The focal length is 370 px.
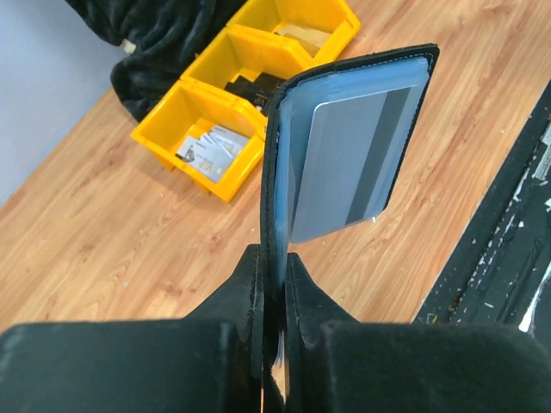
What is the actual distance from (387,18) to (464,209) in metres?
0.366

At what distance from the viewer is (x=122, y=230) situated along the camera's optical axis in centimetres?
58.5

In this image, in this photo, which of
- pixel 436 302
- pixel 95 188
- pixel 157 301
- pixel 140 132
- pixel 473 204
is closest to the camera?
pixel 436 302

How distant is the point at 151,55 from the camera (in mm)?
599

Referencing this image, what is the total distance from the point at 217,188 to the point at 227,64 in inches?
9.72

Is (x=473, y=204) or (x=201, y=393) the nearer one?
(x=201, y=393)

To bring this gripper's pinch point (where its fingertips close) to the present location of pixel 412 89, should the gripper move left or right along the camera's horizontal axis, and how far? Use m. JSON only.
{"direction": "right", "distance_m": 0.057}

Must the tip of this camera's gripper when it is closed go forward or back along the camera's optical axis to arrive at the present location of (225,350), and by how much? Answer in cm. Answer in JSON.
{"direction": "back", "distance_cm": 11.1}

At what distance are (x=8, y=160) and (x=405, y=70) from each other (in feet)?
2.450

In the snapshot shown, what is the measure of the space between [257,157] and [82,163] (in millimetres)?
359

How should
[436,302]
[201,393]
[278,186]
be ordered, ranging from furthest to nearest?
[436,302] → [278,186] → [201,393]

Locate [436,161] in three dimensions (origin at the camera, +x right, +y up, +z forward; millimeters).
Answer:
(212, 59, 485)

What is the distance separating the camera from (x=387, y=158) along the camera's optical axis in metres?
0.179

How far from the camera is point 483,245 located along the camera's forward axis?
16.76 inches

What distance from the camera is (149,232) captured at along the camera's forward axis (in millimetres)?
568

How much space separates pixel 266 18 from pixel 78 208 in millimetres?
463

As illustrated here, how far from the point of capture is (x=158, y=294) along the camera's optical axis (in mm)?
517

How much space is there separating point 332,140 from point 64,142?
2.359 feet

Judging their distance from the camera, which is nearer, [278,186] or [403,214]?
[278,186]

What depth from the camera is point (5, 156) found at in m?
0.664

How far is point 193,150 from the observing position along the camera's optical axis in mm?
598

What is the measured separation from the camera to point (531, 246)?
409 millimetres

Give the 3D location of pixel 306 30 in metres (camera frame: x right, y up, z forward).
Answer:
(0.053, 0.308, 0.651)

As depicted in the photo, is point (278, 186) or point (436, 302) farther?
point (436, 302)

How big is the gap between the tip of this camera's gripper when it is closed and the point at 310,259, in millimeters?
335

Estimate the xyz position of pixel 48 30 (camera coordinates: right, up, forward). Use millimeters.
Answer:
(-389, 302, 638)

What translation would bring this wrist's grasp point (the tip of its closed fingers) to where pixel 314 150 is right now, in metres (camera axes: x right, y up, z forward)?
(0.015, 0.043, 0.003)
